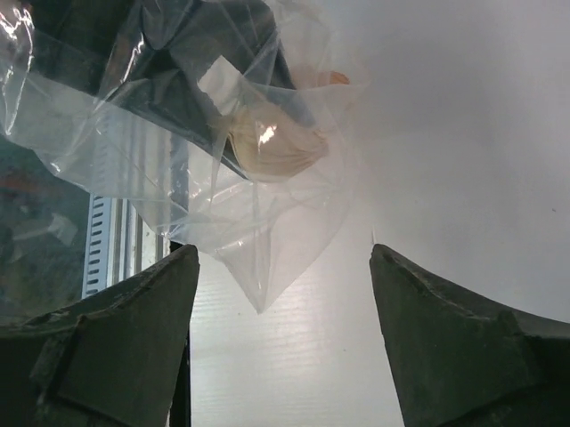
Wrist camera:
Between point (451,399) and point (351,398), which is at greater depth?

Between point (451,399) and point (351,398), the object deeper in the scene is point (351,398).

Depth-wise, which is further back, point (56,256) or point (428,56)?

Given point (56,256) and point (428,56), the farther one from the lens is point (56,256).

Estimate the camera's range to point (129,236). (in cm)

The distance between the lens and point (129,236) is 37.8 centimetres.

Is point (434,233) or is point (143,55) the farther one from the camera?

Comparing how far point (434,233) and point (143,55) are from the camera, the farther is point (434,233).

